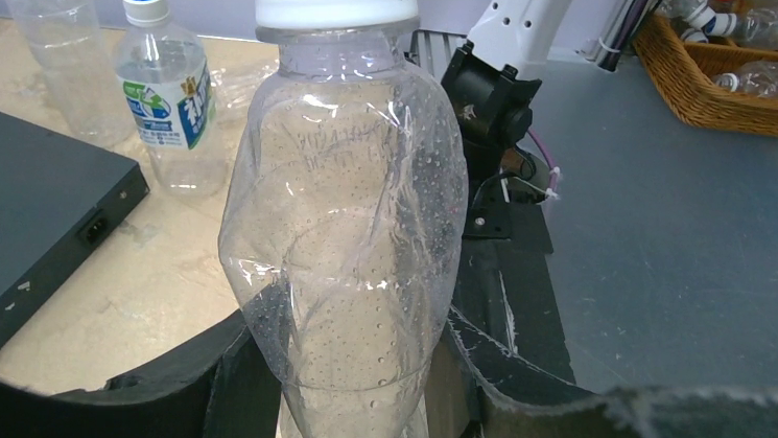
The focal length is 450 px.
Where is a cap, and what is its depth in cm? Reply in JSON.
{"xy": [146, 8], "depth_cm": 32.8}
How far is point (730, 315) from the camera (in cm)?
44.5
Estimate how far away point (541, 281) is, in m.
0.446
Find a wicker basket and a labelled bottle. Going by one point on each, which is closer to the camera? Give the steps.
Wicker basket: pixel (681, 64), depth ≈ 63.0 cm
Labelled bottle: pixel (159, 55), depth ≈ 35.2 cm
Compare the depths: 35.2 < 63.0
Answer: labelled bottle
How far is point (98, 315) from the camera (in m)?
0.381
